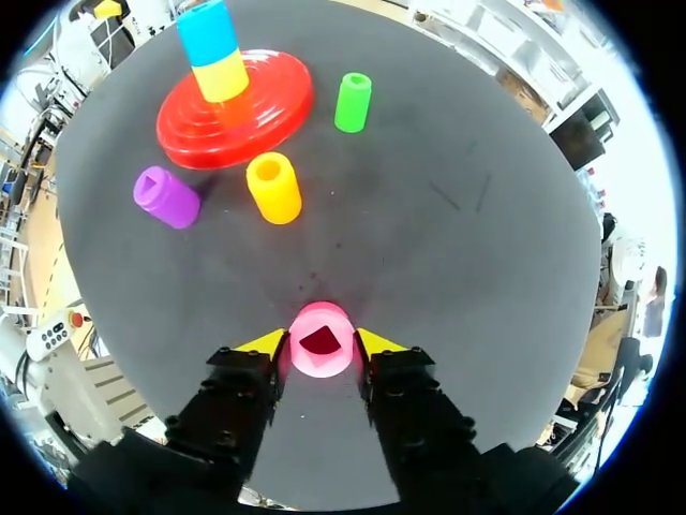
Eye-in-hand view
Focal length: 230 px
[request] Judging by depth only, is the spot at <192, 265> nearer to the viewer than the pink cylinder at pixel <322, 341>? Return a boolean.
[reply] False
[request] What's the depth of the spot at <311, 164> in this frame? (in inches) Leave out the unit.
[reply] 7.0
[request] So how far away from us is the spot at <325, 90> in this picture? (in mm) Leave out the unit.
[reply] 194
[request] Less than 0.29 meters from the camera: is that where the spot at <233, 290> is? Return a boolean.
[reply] True
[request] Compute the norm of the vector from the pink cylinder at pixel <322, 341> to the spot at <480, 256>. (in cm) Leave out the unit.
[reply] 16.2
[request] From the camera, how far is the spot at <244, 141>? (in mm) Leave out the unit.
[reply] 157
